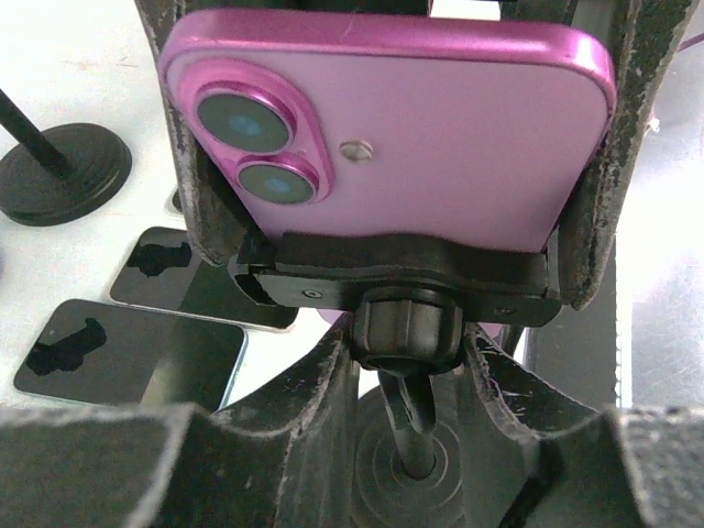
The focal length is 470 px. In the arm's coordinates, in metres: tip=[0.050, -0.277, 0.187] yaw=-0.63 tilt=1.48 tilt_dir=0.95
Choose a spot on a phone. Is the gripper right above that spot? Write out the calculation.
Phone: pixel (382, 123)
Spot straight below the gripper: (411, 321)
Offset right in the image ≈ -0.002 m
Offset up in the image ≈ -0.008 m (measured parallel to the ground, though from here the point appears above the landing spot)
Image right, in the arm's axes = (cos(yaw), sin(yaw)) = (cos(-0.63), sin(-0.63)) = (0.808, -0.589)
Image up, in the arm's axes = (-sin(yaw), cos(yaw)) = (0.589, 0.808)
Move = offset right × image right + offset up × image up = -0.002 × (0.808, -0.589) + (-0.008) × (0.589, 0.808) = (-0.006, -0.005) m
Target = tip + move = (0.050, -0.277) + (-0.006, -0.005) = (0.044, -0.282) m
Distance to move = √((-0.006)² + (-0.005)²) = 0.008 m
Lined up (within 0.02 m)? 0.008 < 0.02, so yes
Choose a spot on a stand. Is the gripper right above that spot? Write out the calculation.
Stand: pixel (61, 173)
Spot straight below the gripper: (411, 321)
Offset right in the image ≈ -0.313 m
Offset up in the image ≈ 0.225 m
Image right, in the arm's axes = (cos(yaw), sin(yaw)) = (cos(-0.63), sin(-0.63)) = (0.808, -0.589)
Image up, in the arm's axes = (-sin(yaw), cos(yaw)) = (0.589, 0.808)
Move = offset right × image right + offset up × image up = -0.313 × (0.808, -0.589) + 0.225 × (0.589, 0.808) = (-0.120, 0.366) m
Target = tip + move = (0.050, -0.277) + (-0.120, 0.366) = (-0.070, 0.089) m
Distance to move = √((-0.120)² + 0.366²) = 0.385 m
Lined up (within 0.02 m)? 0.385 ≥ 0.02, so no
